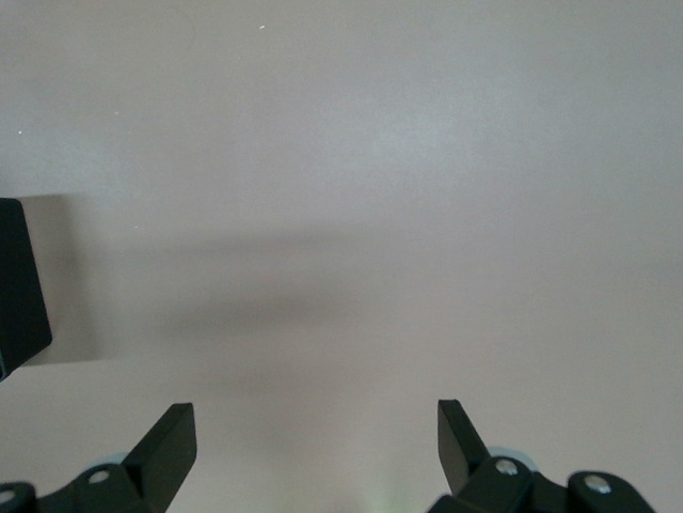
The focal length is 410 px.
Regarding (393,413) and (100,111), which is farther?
(393,413)

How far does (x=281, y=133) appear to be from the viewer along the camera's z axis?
0.569m

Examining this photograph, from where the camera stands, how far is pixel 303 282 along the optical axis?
0.609 m

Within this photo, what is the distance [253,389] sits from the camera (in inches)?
25.29

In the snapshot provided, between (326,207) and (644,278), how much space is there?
1.564 ft

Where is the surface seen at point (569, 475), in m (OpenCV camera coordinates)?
(0.364, 0.350, 0.661)

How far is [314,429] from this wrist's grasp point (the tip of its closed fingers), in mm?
535

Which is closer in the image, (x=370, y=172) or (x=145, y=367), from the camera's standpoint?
(x=370, y=172)

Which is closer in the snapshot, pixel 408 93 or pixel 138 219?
pixel 408 93

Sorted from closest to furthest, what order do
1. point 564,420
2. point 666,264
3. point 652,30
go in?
point 652,30 → point 666,264 → point 564,420

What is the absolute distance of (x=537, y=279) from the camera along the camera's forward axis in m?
0.603

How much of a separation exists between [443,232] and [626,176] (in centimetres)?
26.6

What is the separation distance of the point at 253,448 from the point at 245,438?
0.81 inches

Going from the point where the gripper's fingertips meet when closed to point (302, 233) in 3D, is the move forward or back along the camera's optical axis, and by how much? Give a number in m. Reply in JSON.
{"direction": "forward", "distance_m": 0.431}

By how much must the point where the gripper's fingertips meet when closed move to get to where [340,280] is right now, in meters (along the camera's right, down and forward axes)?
(0.006, -0.027, 0.443)

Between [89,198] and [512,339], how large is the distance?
0.656 m

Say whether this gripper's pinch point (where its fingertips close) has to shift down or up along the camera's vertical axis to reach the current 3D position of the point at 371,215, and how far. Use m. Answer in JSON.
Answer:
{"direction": "up", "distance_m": 0.121}

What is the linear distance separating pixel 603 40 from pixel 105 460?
969 millimetres

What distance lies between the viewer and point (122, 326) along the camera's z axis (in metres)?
0.626

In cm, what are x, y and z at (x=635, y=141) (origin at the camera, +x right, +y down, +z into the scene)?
(40.2, -16.1, 56.4)

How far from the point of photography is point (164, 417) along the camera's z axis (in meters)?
0.144

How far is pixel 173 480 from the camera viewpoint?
131 mm

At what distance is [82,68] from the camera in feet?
1.824

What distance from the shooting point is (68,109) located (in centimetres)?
56.6

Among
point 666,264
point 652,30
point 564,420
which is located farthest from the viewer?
point 564,420

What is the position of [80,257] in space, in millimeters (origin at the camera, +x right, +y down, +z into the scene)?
(-390, -2, 606)

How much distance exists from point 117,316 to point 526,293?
2.014ft
